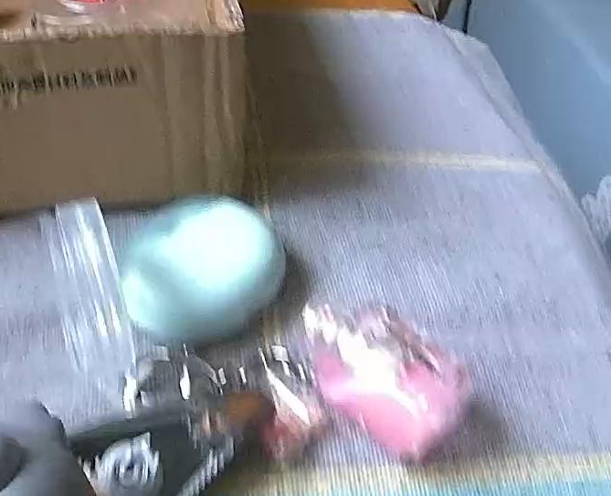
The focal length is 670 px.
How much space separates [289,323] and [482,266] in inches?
3.28

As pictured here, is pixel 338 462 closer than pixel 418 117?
Yes

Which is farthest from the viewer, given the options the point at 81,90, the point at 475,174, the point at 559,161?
the point at 559,161

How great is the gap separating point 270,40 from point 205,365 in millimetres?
233

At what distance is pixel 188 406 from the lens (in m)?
0.180

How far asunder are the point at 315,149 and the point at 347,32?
0.424 ft

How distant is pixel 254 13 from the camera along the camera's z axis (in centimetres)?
41.0

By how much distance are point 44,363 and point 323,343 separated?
0.090 meters

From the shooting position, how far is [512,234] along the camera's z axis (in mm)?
275

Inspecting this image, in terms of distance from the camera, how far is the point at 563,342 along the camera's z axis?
0.234m

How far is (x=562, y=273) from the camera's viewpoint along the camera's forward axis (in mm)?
262

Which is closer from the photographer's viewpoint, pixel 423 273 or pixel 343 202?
pixel 423 273

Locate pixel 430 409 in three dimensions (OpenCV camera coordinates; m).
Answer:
(0.036, 0.043, 0.182)

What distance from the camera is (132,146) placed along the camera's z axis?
237 mm

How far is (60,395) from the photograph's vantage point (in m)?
0.197

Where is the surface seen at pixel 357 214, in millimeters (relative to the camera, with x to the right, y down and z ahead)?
(21, -14, 273)

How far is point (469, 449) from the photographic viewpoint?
0.651 feet

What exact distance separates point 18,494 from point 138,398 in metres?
0.093

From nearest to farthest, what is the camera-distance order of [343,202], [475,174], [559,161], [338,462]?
[338,462]
[343,202]
[475,174]
[559,161]

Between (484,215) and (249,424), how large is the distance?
0.151 m

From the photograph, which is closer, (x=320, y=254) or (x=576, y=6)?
(x=320, y=254)

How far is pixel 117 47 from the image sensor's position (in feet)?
0.692

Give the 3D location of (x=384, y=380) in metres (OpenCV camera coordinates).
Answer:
(0.023, 0.036, 0.188)
